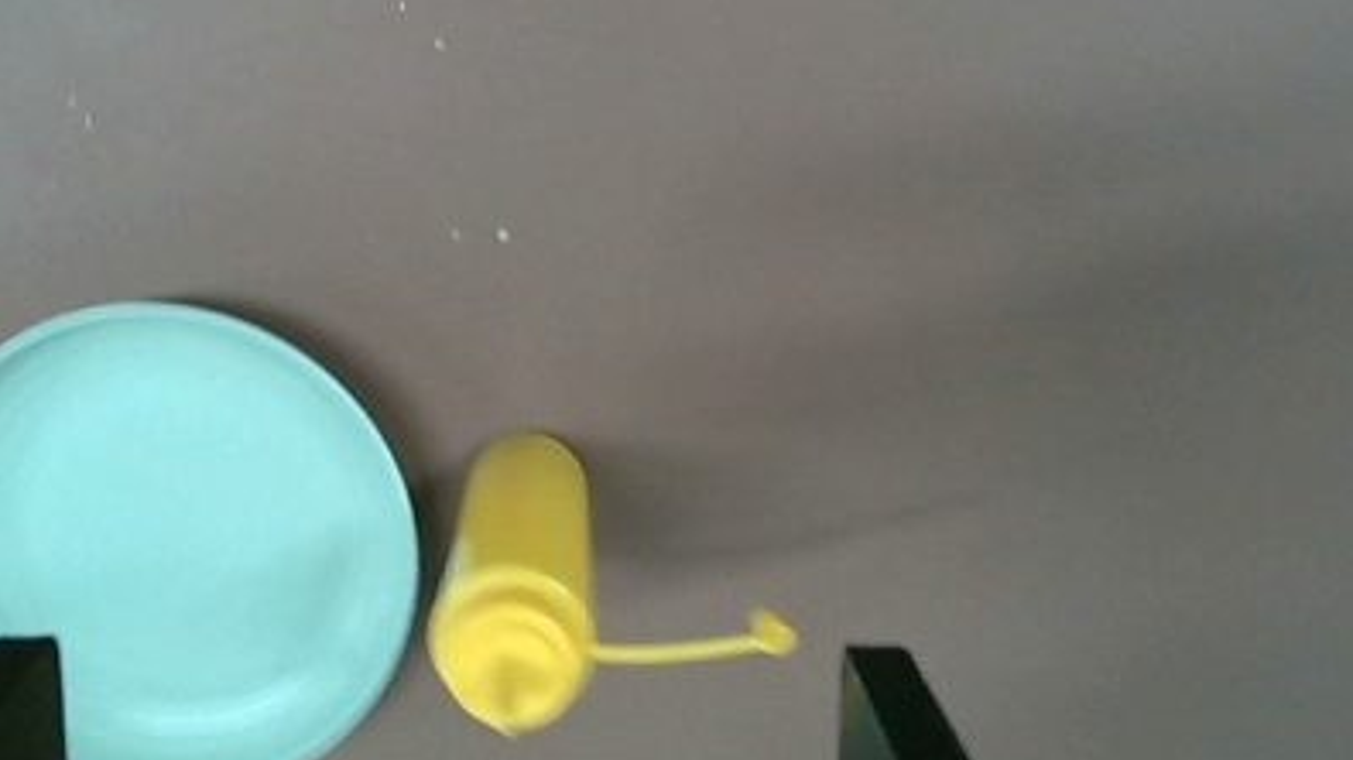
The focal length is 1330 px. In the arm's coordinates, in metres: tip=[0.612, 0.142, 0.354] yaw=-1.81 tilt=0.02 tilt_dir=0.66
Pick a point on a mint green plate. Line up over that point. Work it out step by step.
Mint green plate: at (159, 549)
Going straight down, the gripper lands at: (533, 255)
Offset right in the picture ~ -0.150 m
Offset up in the picture ~ -0.114 m
Picture right, in the arm's axes = (cos(yaw), sin(yaw)) = (cos(-1.81), sin(-1.81)) = (-0.237, -0.972)
Picture up, in the arm's axes = (-sin(yaw), cos(yaw)) = (0.972, -0.237)
Move = offset right * picture right + offset up * picture up = -0.150 * (-0.237, -0.972) + (-0.114) * (0.972, -0.237) = (-0.075, 0.173) m
Goal = tip + move = (0.612, 0.142) + (-0.075, 0.173) = (0.537, 0.315) m
Distance to move = sqrt((-0.075)**2 + 0.173**2) = 0.189 m
Lined up already (within 0.02 m)? 0.189 >= 0.02, so no
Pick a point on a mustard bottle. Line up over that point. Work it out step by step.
Mustard bottle: at (512, 583)
Going straight down, the gripper lands at: (533, 255)
Offset right in the picture ~ -0.004 m
Offset up in the picture ~ -0.075 m
Picture right, in the arm's axes = (cos(yaw), sin(yaw)) = (cos(-1.81), sin(-1.81)) = (-0.237, -0.972)
Picture up, in the arm's axes = (-sin(yaw), cos(yaw)) = (0.972, -0.237)
Move = offset right * picture right + offset up * picture up = -0.004 * (-0.237, -0.972) + (-0.075) * (0.972, -0.237) = (-0.072, 0.022) m
Goal = tip + move = (0.612, 0.142) + (-0.072, 0.022) = (0.540, 0.164) m
Distance to move = sqrt((-0.072)**2 + 0.022**2) = 0.075 m
Lined up already (within 0.02 m)? 0.075 >= 0.02, so no
